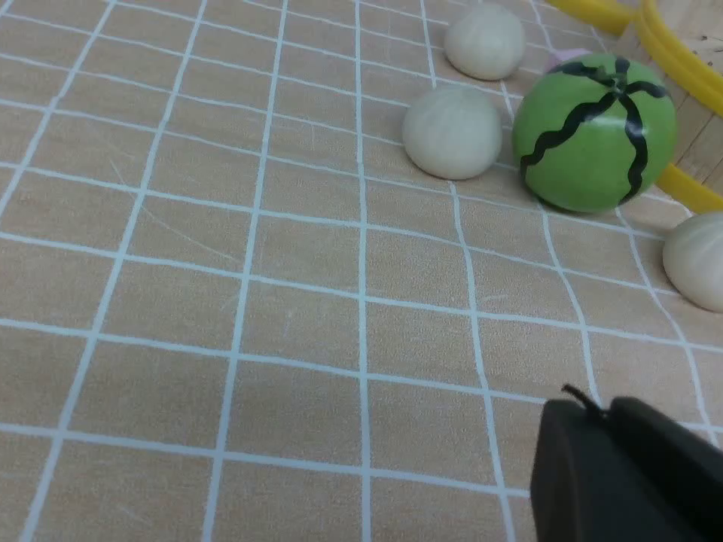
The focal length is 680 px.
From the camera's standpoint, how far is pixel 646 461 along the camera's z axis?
97 mm

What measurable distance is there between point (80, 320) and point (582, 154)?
0.735ft

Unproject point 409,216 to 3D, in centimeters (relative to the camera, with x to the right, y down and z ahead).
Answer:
(2.2, -2.5, 31.7)

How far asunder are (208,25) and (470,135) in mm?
172

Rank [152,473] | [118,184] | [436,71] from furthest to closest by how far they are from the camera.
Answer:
[436,71]
[118,184]
[152,473]

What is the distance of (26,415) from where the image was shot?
0.203 m

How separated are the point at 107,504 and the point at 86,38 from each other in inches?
10.01

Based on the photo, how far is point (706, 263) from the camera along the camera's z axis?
1.034ft

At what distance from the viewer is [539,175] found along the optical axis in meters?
0.334

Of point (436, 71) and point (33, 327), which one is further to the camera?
point (436, 71)

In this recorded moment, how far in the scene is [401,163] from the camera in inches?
13.73

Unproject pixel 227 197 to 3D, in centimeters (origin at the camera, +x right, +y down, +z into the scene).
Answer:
(-5.8, -3.2, 29.4)

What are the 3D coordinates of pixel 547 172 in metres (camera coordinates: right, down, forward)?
(0.088, -0.047, 0.328)

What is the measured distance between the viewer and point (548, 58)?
0.482 metres

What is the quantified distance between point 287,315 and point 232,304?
0.069 ft

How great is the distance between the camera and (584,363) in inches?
11.13

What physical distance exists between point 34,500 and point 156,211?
0.415 ft

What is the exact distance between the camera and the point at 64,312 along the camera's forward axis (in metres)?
0.231

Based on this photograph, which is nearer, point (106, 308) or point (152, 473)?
point (152, 473)

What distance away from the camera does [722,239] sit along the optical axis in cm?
31.5

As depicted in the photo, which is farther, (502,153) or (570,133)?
(502,153)

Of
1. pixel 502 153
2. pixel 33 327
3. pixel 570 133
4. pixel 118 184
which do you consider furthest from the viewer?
pixel 502 153

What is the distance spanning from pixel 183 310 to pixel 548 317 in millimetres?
153
